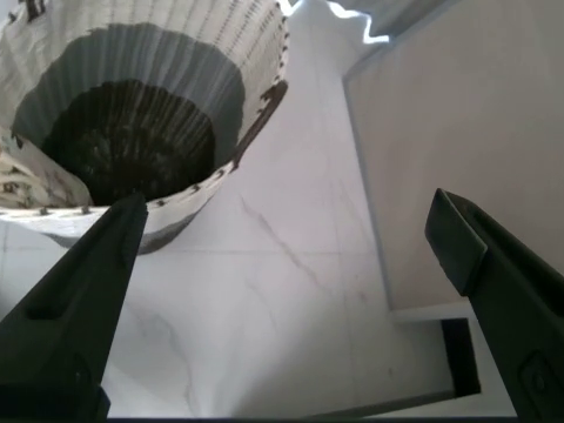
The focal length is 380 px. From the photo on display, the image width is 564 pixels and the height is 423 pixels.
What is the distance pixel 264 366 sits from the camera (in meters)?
0.884

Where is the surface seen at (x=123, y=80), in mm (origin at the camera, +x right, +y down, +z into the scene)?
(-319, -264, 747)

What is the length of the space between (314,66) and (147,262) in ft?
2.677

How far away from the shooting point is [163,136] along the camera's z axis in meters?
0.898

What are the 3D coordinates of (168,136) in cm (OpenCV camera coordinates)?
(-27.1, -17.7, 89.3)

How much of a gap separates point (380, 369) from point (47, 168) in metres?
0.938

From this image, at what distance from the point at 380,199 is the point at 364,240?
13.1 cm

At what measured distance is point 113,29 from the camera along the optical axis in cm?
62.2

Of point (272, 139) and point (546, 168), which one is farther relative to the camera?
point (272, 139)

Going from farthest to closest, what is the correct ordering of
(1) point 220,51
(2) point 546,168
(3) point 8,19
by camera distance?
(2) point 546,168, (1) point 220,51, (3) point 8,19

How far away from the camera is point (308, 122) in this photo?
1.151 m

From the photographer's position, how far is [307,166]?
1.102 m

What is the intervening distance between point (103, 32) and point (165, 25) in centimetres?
10.3

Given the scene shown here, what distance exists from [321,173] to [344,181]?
0.085 m

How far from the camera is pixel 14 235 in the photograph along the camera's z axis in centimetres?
70.2

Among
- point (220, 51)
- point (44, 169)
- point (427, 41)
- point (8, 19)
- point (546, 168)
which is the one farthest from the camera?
point (427, 41)

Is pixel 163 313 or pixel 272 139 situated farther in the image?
pixel 272 139

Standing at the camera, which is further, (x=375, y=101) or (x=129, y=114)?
(x=375, y=101)

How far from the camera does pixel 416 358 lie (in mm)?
1116

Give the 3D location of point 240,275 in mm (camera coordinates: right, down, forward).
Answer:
(-102, 154, 911)

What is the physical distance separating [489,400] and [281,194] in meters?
0.773

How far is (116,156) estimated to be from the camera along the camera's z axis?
0.852 meters

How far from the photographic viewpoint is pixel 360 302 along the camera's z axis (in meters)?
1.066
